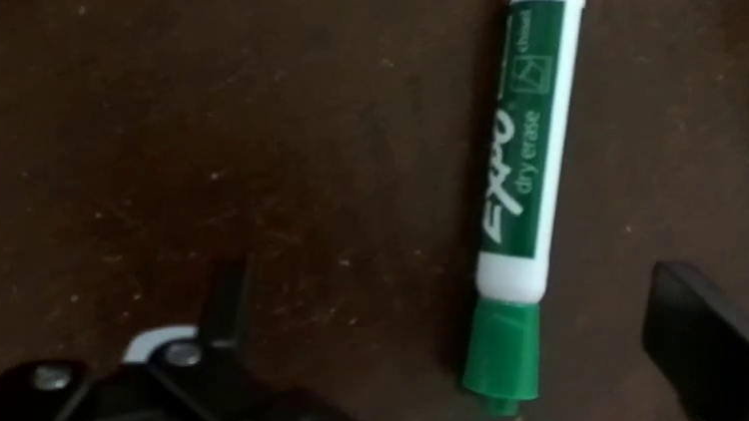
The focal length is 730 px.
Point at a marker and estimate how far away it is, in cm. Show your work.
Pixel: (529, 133)
Edges: (487, 165), (560, 174)
Size in pixels = √((560 - 487)² + (174 - 165)²) = 74 px
Real size ≈ 1.7 cm
Depth = focal length × real size / size in pixels = 730 × 1.7 / 74 = 16.8 cm
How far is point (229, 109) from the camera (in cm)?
18.4
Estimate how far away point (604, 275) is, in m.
0.202
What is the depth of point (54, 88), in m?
0.177
